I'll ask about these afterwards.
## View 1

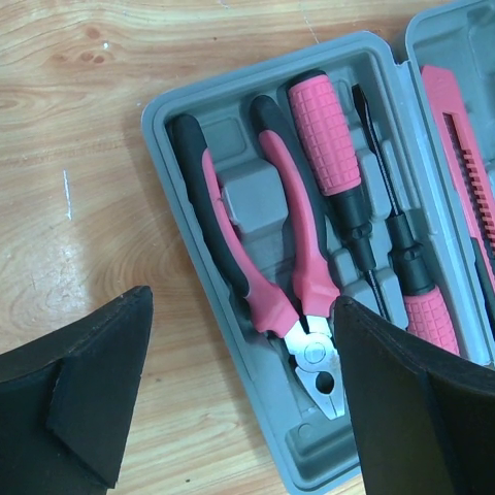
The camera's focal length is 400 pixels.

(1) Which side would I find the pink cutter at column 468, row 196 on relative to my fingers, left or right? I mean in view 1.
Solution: Right
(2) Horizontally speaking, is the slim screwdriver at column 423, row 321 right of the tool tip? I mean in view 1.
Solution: Yes
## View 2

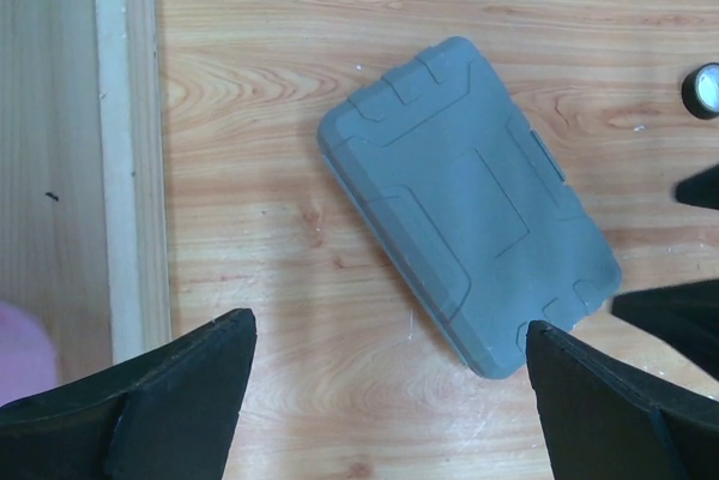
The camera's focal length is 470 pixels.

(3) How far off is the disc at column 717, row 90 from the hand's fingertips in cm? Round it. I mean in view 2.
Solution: Around 37 cm
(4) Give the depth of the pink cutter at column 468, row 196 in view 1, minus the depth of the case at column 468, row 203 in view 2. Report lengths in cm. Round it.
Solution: -8 cm
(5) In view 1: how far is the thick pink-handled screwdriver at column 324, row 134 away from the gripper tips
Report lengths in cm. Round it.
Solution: Around 9 cm
